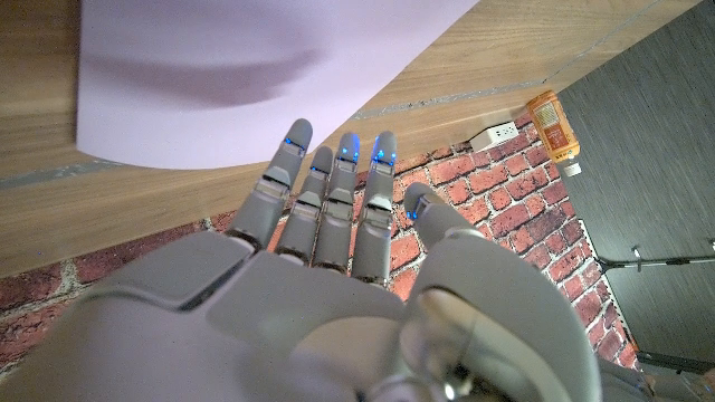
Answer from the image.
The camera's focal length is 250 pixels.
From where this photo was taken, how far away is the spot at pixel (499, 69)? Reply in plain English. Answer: Maybe 0.383 metres.
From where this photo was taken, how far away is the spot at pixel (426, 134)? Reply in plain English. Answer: Maybe 0.544 metres.
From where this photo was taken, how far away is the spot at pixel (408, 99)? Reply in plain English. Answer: Maybe 0.350 metres.
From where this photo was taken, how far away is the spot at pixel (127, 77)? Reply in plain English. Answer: Maybe 0.152 metres.
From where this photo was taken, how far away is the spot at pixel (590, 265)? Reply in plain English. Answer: Maybe 0.854 metres.
